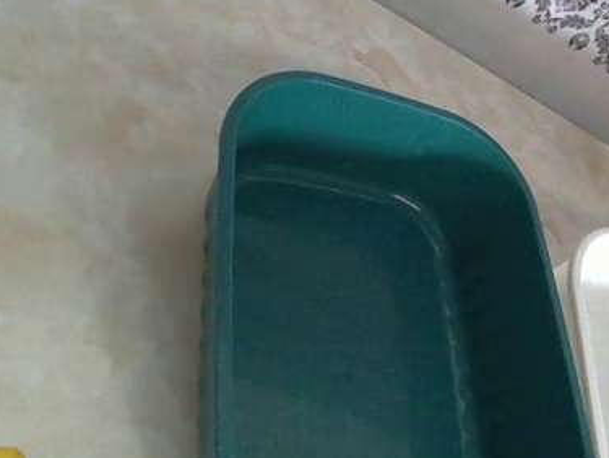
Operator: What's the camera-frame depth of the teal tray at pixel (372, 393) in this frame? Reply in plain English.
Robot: Looks like 30.2 cm.
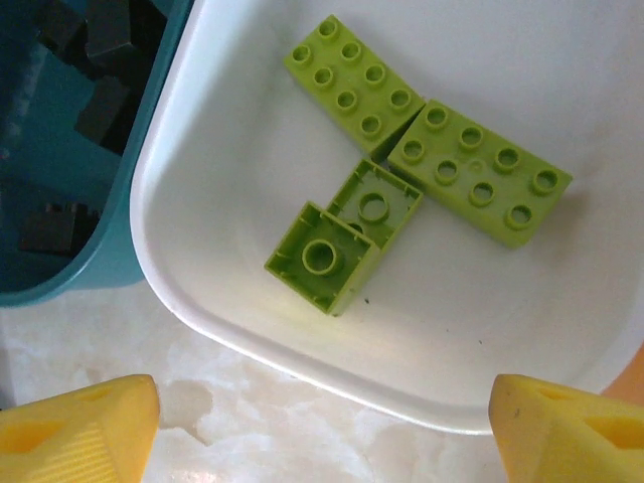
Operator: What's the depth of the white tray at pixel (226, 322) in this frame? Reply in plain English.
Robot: Looks like 12.9 cm.
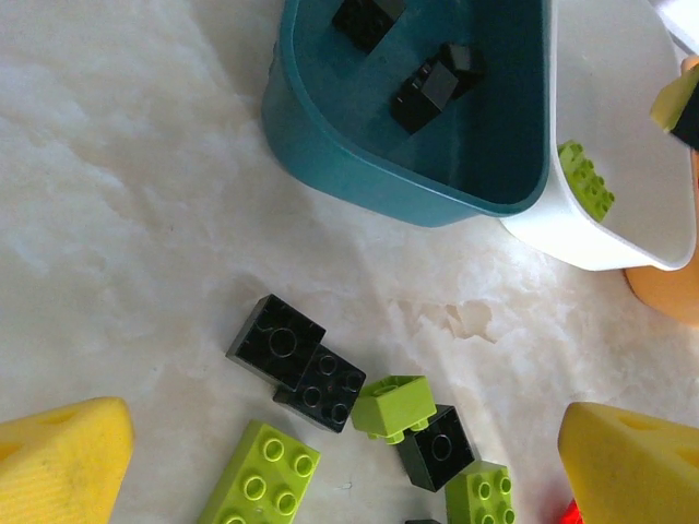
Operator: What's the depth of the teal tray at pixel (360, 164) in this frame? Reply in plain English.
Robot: Looks like 18.6 cm.
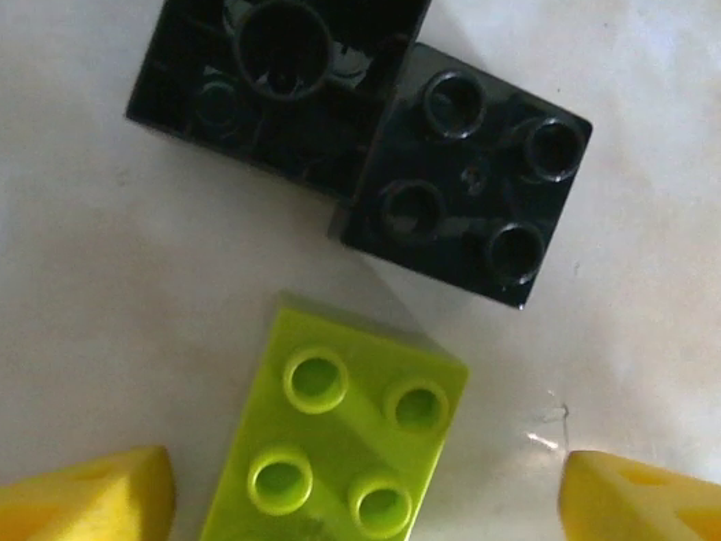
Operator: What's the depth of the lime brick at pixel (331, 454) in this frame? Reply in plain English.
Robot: Looks like 8.1 cm.
